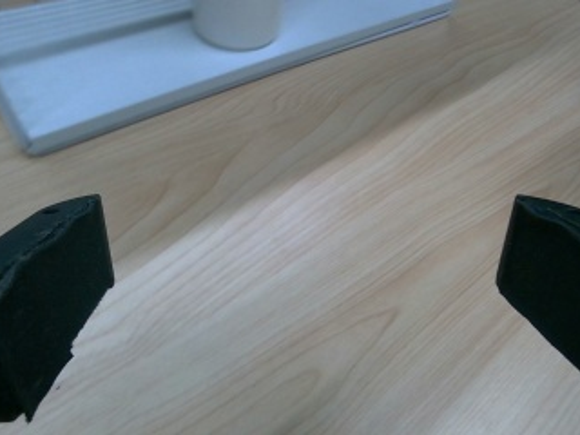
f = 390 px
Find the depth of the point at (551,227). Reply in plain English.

The camera is separated from the point at (551,227) by 7.3 cm.

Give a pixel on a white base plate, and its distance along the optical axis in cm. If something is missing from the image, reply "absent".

(165,73), 25.8 cm

